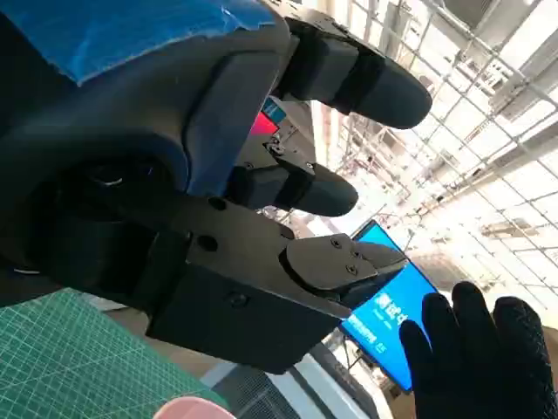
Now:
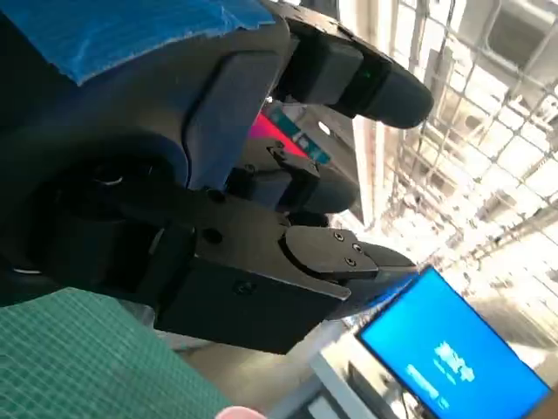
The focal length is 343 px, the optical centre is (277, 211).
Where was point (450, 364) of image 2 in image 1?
[387, 312]
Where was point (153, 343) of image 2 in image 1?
[75, 302]
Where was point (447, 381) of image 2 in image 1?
[384, 327]
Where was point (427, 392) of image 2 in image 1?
[367, 338]
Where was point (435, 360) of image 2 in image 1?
[375, 309]
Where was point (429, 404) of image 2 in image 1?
[368, 349]
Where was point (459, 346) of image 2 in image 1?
[396, 295]
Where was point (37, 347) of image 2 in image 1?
out of view
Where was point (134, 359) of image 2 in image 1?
[49, 320]
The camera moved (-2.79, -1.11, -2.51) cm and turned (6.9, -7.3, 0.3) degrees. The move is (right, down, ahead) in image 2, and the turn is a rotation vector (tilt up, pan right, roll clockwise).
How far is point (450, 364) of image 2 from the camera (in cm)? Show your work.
In image 1: (387, 312)
Lens distortion: small
Corrected for the turn = (387, 312) rotated by (-6.9, 7.3, -0.3) degrees = (445, 365)
Disparity in x = 445 - 450 = -5 px, too small to triangulate
Estimated depth ≈ 102.9 cm
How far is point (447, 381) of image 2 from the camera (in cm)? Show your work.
In image 1: (384, 327)
Lens distortion: small
Corrected for the turn = (384, 327) rotated by (-6.9, 7.3, -0.3) degrees = (442, 382)
Disparity in x = 442 - 447 = -5 px, too small to triangulate
Estimated depth ≈ 101.6 cm
